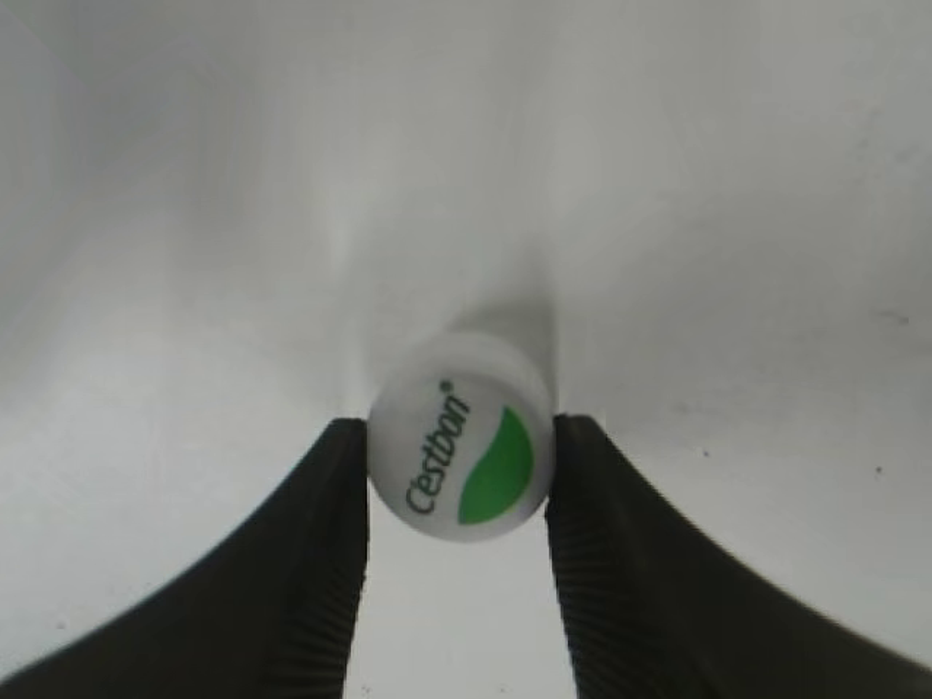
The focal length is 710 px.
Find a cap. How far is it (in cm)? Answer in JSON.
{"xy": [460, 453], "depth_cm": 11.3}
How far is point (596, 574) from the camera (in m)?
0.090
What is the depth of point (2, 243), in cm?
11.9
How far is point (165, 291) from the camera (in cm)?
12.0
